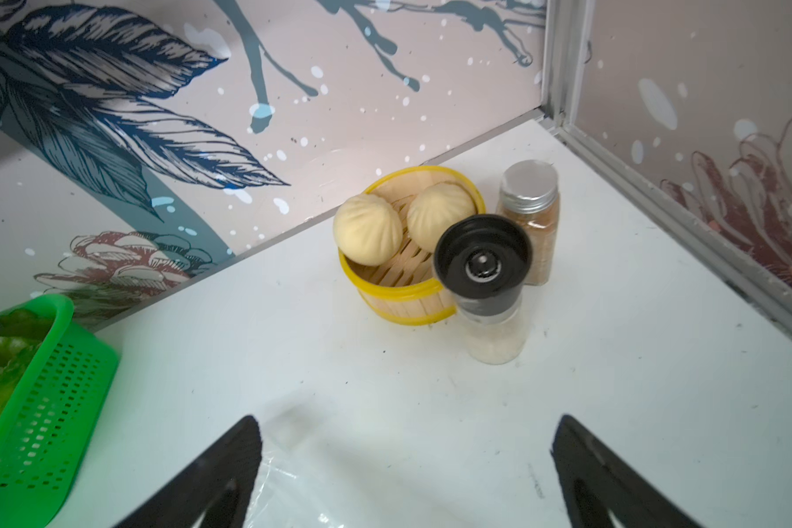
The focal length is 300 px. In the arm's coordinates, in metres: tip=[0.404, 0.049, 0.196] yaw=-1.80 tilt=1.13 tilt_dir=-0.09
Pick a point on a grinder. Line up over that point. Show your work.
Grinder: at (483, 260)
Going straight down, the gripper lands at: (468, 473)
Error right in the picture ≈ 0.036 m
Error up in the picture ≈ 0.103 m
Picture right, in the arm's axes = (cos(yaw), sin(yaw)) = (cos(-1.80), sin(-1.80)) = (-0.227, -0.974)
Picture up, in the arm's axes = (-sin(yaw), cos(yaw)) = (0.974, -0.227)
Move = error right × picture right + error up × picture up = 0.036 × (-0.227, -0.974) + 0.103 × (0.974, -0.227) = (0.092, -0.058) m
Target = tip + move = (0.404, 0.049) + (0.092, -0.058) = (0.496, -0.009) m
Distance to move = √(0.092² + (-0.058)²) = 0.109 m
Lined up before the move (within 0.02 m)? 0.109 ≥ 0.02, so no
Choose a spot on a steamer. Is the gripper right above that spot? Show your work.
Steamer: at (392, 302)
Going straight down, the gripper lands at: (468, 473)
Error right in the picture ≈ -0.052 m
Error up in the picture ≈ 0.125 m
Picture right, in the arm's axes = (cos(yaw), sin(yaw)) = (cos(-1.80), sin(-1.80)) = (-0.227, -0.974)
Picture up, in the arm's axes = (-sin(yaw), cos(yaw)) = (0.974, -0.227)
Move = error right × picture right + error up × picture up = -0.052 × (-0.227, -0.974) + 0.125 × (0.974, -0.227) = (0.134, 0.022) m
Target = tip + move = (0.404, 0.049) + (0.134, 0.022) = (0.538, 0.071) m
Distance to move = √(0.134² + 0.022²) = 0.136 m
Lined up (within 0.02 m)? 0.136 ≥ 0.02, so no
